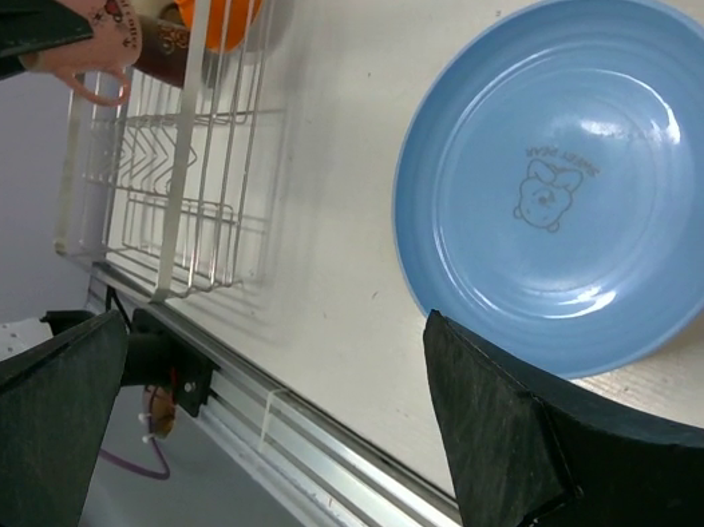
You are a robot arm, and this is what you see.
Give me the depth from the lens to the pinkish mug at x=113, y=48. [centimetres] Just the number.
43.4
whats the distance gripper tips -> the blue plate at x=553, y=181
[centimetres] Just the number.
21.5
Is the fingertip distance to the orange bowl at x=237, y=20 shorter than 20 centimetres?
no
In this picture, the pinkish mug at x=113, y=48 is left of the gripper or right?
left
